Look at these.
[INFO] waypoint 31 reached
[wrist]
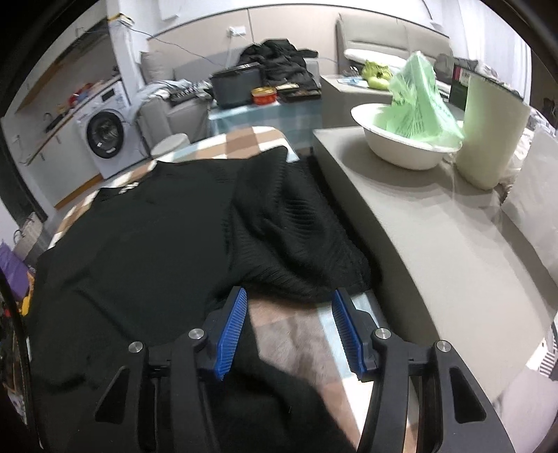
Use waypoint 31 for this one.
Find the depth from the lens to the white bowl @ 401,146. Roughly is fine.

16 centimeters.

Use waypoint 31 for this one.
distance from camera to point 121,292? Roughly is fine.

18 centimeters.

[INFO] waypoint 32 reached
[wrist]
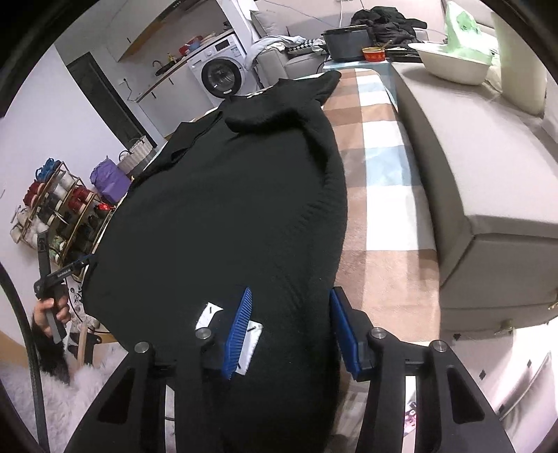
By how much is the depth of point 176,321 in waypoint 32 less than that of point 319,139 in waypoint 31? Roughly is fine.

8 centimeters.

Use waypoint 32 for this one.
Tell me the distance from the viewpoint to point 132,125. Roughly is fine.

221 centimeters.

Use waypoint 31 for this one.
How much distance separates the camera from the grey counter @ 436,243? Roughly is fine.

13 centimeters.

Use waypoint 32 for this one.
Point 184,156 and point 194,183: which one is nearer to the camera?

Point 194,183.

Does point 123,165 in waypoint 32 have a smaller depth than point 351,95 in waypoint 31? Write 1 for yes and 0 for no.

0

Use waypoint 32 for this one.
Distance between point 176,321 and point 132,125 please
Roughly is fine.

345 centimeters.

